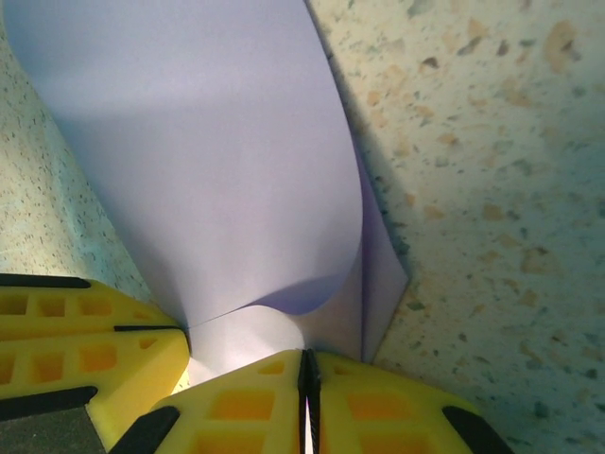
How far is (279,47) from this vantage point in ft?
0.23

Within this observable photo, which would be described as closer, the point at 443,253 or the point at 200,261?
the point at 443,253

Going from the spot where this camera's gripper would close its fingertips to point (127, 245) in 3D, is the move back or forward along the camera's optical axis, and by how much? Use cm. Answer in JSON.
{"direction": "forward", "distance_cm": 3.9}

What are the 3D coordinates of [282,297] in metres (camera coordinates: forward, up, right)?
(0.093, -0.017, -0.005)

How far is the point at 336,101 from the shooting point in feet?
0.22

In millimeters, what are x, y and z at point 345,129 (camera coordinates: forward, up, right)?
(68, 19, 8)

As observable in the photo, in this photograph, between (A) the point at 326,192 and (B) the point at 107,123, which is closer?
(A) the point at 326,192

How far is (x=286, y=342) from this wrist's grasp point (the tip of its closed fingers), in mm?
9

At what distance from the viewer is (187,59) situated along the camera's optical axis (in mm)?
86

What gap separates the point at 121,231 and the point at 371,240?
0.10 m

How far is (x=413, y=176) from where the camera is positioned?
63mm

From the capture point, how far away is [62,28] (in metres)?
0.11

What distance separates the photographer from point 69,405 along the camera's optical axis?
0.09 m

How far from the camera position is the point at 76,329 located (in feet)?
0.36

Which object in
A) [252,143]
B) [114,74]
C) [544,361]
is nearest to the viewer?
[544,361]

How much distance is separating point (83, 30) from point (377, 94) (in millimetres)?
95

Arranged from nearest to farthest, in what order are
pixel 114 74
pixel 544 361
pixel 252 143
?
pixel 544 361, pixel 252 143, pixel 114 74

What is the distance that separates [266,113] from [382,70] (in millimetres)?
27

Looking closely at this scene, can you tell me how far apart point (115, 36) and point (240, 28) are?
4.7 cm

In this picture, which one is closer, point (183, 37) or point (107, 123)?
point (183, 37)

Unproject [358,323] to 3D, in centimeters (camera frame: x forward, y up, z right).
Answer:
(8.1, -2.0, 1.2)

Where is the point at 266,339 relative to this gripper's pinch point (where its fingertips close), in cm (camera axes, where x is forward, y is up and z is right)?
(0.9, 0.5, -1.2)

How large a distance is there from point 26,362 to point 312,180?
0.281 ft

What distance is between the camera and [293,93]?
0.07 metres

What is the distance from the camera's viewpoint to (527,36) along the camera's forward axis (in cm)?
4.8

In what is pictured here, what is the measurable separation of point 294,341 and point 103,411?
0.05 meters

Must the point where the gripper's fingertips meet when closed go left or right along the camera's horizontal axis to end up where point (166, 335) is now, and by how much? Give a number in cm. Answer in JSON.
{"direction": "left", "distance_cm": 4.6}
